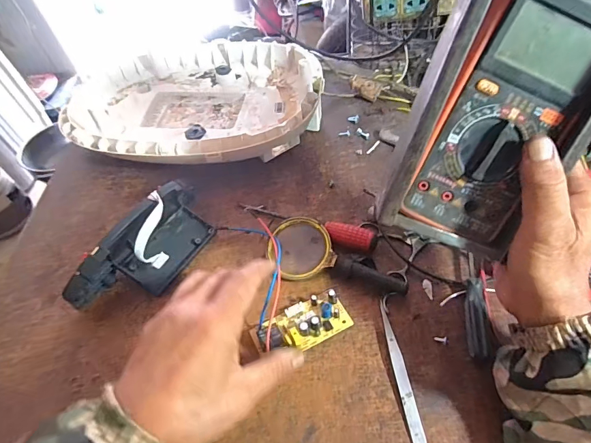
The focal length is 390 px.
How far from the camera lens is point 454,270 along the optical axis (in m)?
0.39

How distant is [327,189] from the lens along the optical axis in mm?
481

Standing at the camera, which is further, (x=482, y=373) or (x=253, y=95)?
(x=253, y=95)

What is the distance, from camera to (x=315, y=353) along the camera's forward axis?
0.35 m

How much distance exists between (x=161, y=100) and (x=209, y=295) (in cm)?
42.1

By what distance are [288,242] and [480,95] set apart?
0.834 feet

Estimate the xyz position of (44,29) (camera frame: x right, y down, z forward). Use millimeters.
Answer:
(-1245, -958, 2052)

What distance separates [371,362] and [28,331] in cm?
32.8

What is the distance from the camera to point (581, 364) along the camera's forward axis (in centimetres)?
22.6

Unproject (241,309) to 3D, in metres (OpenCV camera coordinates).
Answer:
(-0.037, 0.062, 0.277)

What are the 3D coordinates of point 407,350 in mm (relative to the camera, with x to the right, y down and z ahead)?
(102, 117, 346)

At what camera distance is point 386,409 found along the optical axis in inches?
12.56

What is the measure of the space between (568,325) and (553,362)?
2.5 centimetres

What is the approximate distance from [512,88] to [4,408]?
1.535ft

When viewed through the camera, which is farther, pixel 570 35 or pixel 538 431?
pixel 538 431

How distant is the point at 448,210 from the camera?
27.9cm

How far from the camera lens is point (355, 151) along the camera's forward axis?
519mm

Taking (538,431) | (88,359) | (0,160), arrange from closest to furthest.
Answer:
1. (538,431)
2. (88,359)
3. (0,160)

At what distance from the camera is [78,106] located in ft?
1.86

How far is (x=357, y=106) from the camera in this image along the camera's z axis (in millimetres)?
585

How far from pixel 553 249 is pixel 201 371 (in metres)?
0.23

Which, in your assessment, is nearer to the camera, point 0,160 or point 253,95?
point 253,95

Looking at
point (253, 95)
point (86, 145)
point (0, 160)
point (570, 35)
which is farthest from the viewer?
point (0, 160)
